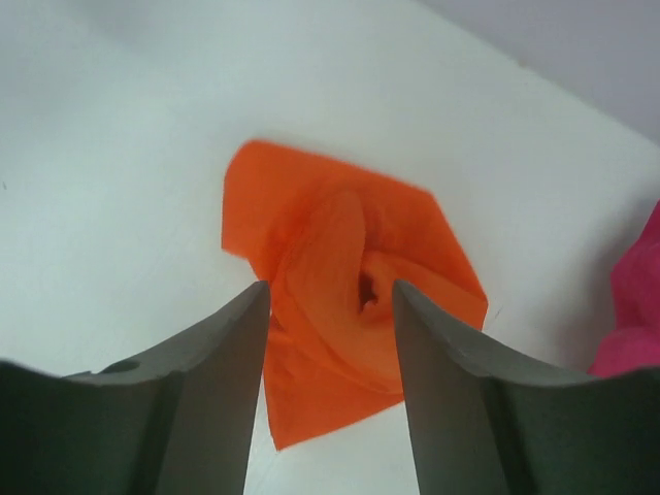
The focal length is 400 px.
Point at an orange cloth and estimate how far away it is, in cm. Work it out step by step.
Pixel: (328, 229)
Edge pixels: (324, 156), (388, 405)
Span in pixels = √((388 - 324)² + (405 - 156)²) = 257 px
Actual span ≈ 26.4 cm
Distance = focal length · actual span / span in pixels = 400 · 26.4 / 257 = 41.1 cm
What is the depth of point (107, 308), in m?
0.429
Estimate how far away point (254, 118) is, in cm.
45.3
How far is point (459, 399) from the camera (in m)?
0.076
